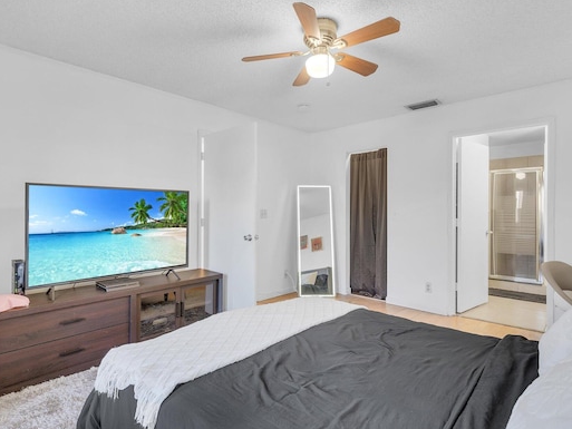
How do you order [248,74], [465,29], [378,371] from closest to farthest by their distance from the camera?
[378,371]
[465,29]
[248,74]

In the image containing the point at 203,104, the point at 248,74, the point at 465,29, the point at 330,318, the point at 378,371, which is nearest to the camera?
the point at 378,371

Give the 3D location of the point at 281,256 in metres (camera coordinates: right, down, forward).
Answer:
(-0.08, 0.60, 4.85)

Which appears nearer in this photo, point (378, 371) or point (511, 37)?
point (378, 371)

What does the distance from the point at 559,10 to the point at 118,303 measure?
12.0 feet

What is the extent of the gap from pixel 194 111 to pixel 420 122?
2681 millimetres

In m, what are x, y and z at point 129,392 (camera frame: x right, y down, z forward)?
(-0.60, 0.69, 1.30)

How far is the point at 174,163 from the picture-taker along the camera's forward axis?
12.0ft

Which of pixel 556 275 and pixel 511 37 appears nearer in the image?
pixel 511 37

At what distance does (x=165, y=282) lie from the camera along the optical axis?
9.97 ft

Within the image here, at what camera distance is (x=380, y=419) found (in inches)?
41.5

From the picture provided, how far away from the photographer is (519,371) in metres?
1.35

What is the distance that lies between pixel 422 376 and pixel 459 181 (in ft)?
10.9

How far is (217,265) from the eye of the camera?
12.3 feet

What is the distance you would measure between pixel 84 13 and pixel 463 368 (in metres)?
2.85

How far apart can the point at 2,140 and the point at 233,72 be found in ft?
6.28

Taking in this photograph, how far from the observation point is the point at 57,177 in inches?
111

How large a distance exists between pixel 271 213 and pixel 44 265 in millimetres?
2761

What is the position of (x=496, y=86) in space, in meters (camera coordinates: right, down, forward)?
(2.05, -1.25, 3.47)

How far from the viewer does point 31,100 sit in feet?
8.80

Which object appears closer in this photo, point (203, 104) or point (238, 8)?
point (238, 8)

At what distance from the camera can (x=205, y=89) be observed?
3.47 m

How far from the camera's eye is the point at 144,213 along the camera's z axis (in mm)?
3134
